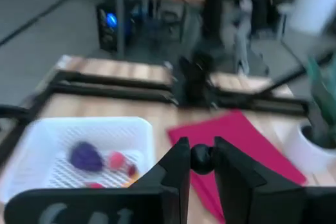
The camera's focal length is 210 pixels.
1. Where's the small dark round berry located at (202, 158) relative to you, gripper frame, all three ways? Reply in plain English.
Looks like 0.0 cm to the right, 0.1 cm down and 0.9 cm back.
